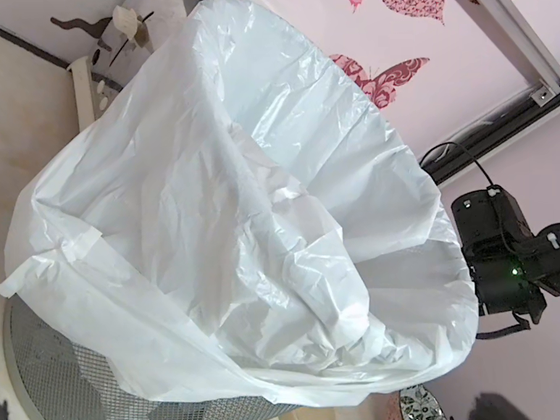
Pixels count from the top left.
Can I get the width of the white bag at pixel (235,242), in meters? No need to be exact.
0.20m
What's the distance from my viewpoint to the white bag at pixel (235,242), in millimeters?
213mm
